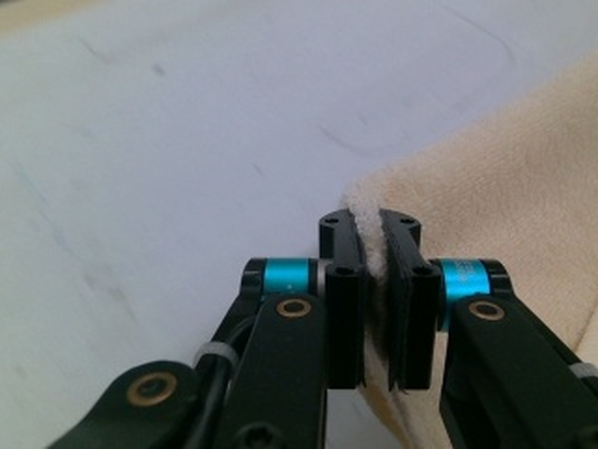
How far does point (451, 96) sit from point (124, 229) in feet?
0.612

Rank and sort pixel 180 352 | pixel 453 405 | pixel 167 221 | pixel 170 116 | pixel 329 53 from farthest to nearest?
pixel 329 53, pixel 170 116, pixel 167 221, pixel 180 352, pixel 453 405

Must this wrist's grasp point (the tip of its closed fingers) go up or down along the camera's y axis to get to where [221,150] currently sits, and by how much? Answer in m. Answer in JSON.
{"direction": "up", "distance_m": 0.045}

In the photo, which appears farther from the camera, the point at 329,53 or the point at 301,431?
the point at 329,53

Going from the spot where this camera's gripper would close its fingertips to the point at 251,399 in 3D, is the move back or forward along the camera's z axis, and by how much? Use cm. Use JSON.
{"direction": "back", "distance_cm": 6.0}

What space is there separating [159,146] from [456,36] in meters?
0.199

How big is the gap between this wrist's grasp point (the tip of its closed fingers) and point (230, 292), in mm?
74

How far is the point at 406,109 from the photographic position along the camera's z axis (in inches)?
8.77

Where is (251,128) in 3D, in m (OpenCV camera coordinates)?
(-0.025, -0.051, 0.216)

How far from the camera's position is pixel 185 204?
0.191 m

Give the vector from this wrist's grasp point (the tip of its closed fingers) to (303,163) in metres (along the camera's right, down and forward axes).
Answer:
(-0.015, -0.038, 0.090)

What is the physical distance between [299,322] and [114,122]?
0.195 metres

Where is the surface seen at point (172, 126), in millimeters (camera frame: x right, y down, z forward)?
(-66, -52, 219)

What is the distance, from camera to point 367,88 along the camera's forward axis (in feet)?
0.761

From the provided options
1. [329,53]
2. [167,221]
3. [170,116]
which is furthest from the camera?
[329,53]

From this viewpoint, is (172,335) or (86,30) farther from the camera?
(86,30)

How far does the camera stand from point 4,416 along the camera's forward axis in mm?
145

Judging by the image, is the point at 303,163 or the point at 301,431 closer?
the point at 301,431

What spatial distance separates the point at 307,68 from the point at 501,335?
0.213 meters

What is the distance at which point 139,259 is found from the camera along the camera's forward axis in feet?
0.579

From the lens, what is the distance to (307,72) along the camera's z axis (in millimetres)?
241

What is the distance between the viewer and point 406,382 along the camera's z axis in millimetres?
83

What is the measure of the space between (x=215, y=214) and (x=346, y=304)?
120 mm

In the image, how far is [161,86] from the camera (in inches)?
9.29

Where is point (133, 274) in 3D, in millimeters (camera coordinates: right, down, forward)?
(-68, 21, 173)

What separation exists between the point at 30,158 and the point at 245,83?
0.381 feet

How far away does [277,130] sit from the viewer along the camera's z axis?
0.215 metres
